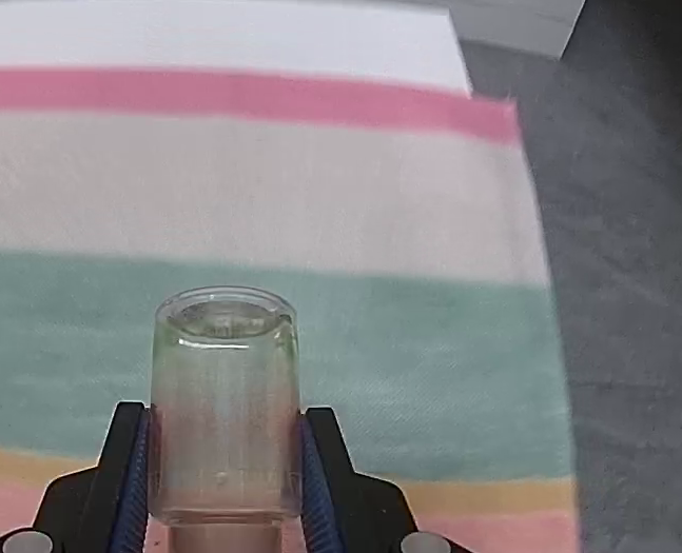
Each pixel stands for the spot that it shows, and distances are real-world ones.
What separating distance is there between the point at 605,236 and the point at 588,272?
3.00 inches

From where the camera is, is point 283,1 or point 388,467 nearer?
point 388,467

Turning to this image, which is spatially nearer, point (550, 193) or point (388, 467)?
point (388, 467)

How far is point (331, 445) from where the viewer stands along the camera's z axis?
0.11 m

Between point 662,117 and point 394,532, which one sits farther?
point 662,117

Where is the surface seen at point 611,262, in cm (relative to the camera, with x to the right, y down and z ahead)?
(38.4, -1.7, 86.2)

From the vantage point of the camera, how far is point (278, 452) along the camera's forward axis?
0.413 ft

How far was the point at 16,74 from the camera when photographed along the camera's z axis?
0.28m

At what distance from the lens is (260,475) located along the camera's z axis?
123mm

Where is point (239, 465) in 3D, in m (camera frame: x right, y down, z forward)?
(-0.019, 0.037, 0.123)

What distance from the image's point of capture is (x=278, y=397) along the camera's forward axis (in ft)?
0.43

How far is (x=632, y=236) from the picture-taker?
2.930 ft

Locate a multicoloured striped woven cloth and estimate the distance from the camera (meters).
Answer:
(56, 194), 0.246 meters

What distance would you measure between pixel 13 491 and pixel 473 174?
0.739 ft

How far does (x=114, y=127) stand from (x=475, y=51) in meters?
0.90

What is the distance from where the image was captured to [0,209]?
0.24 m

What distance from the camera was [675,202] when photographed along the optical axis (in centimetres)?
94.4

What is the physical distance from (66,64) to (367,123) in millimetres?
148

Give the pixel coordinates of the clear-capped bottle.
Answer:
(221,438)
